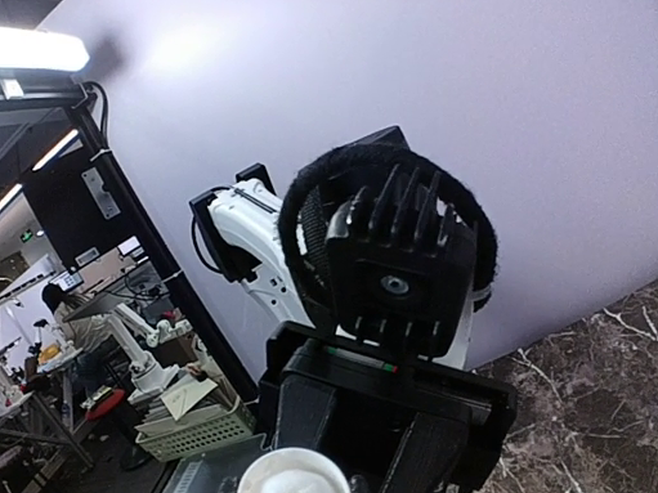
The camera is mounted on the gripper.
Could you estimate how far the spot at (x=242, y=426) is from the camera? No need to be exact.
Close to 804 mm.

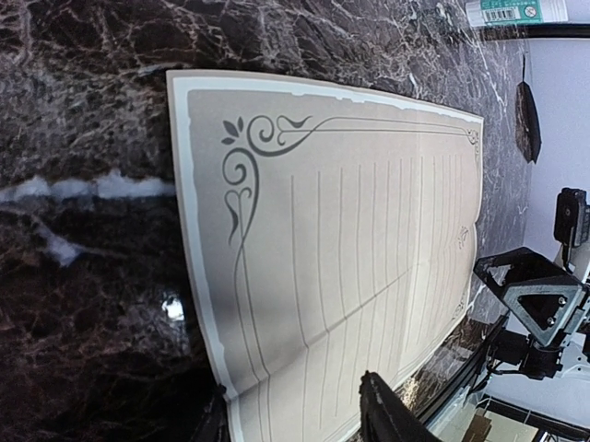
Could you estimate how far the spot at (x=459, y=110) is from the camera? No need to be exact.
Close to 192 mm.

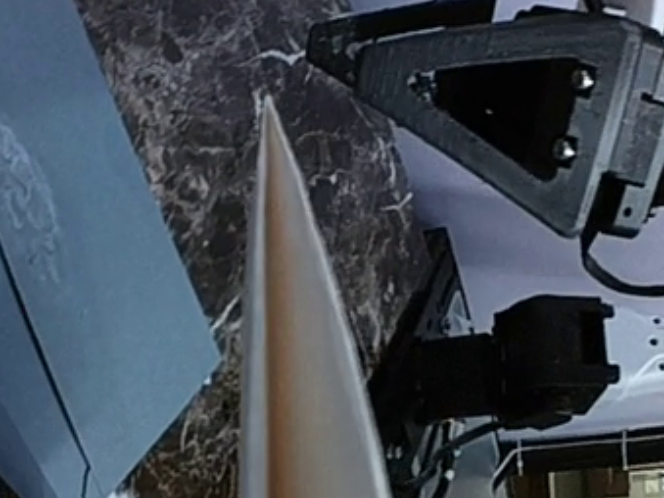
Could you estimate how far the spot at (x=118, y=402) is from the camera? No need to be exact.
Close to 235 mm.

